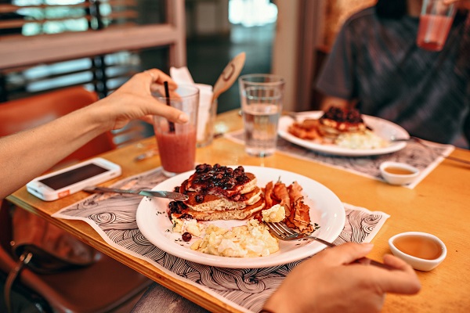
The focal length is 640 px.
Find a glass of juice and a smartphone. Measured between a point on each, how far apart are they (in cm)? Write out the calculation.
Glass of juice: at (178, 133), depth ≈ 96.1 cm
Smartphone: at (73, 178), depth ≈ 94.0 cm
Difference in the image plane ≈ 16.6 cm
Depth difference = 96.1 − 94.0 = 2.1 cm
Distance = √(difference in the image plane² + depth difference²) = √(16.6² + 2.1²) = 16.7 cm
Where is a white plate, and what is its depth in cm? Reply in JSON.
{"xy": [287, 252], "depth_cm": 74.1}
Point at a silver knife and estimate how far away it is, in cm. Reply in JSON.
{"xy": [140, 192], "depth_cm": 86.5}
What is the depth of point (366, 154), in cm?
103.6
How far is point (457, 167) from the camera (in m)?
1.013
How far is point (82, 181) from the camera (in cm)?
92.8
